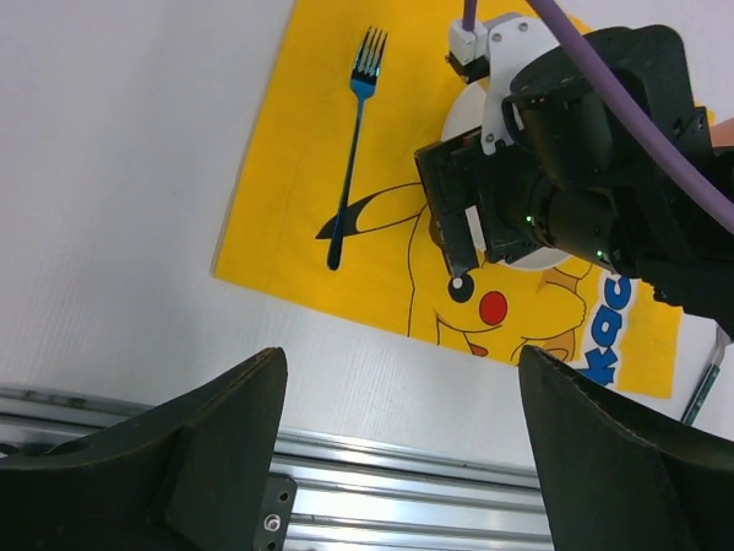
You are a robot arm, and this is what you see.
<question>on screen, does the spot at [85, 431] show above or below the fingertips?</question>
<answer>below</answer>
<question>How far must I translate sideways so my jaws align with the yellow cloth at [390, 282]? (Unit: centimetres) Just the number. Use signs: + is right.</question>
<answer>-1.0</answer>
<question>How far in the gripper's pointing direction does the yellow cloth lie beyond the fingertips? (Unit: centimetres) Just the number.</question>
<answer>21.0</answer>
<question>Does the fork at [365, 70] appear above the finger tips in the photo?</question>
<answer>yes</answer>
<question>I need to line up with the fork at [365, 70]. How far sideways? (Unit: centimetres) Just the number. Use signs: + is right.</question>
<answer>-3.4</answer>
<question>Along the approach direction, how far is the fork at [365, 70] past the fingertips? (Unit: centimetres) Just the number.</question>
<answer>34.7</answer>
